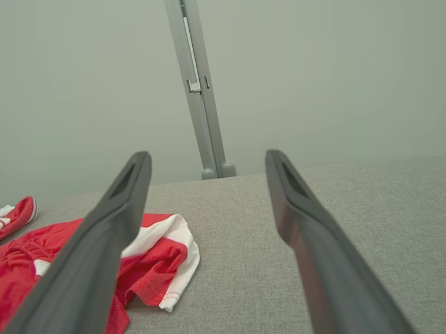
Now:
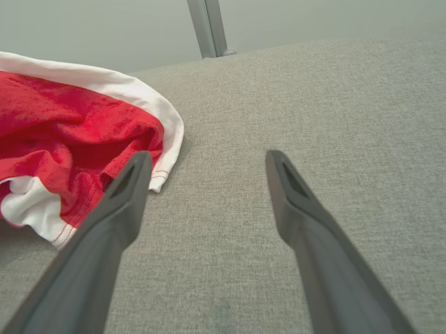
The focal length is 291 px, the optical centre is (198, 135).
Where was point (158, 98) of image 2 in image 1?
[174, 230]
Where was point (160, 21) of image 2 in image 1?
[169, 138]
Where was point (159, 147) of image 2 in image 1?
[174, 270]
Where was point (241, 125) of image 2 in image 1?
[239, 252]
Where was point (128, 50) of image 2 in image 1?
hidden
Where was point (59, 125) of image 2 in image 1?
hidden
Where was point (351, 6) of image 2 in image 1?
[330, 133]
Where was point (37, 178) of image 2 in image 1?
hidden
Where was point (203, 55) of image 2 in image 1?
[204, 167]
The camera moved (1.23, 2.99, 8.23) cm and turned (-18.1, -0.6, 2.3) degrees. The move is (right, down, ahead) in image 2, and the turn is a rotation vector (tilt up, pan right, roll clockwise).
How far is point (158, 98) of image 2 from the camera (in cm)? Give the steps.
Same point in image 1: (174, 230)
Lens distortion: small
Corrected for the turn = (174, 230) rotated by (18.1, 0.6, -2.3) degrees = (180, 136)
Parallax in y = 136 - 98 = 38 px
Pixels from centre = 136 - 135 = 1 px
Depth = (focal length · move down - pixels from centre · move ahead) / parallax = (291 · 2.99 - 1 · 8.23) / 38 = (870.09 - 8.23) / 38 = 861.86 / 38 = 22.7 cm
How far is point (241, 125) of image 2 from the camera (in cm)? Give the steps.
Same point in image 1: (239, 252)
Lens distortion: small
Corrected for the turn = (239, 252) rotated by (18.1, 0.6, -2.3) degrees = (242, 153)
Parallax in y = 153 - 125 = 28 px
Pixels from centre = 153 - 135 = 18 px
Depth = (focal length · move down - pixels from centre · move ahead) / parallax = (291 · 2.99 - 18 · 8.23) / 28 = (870.09 - 148.14) / 28 = 721.95 / 28 = 25.8 cm
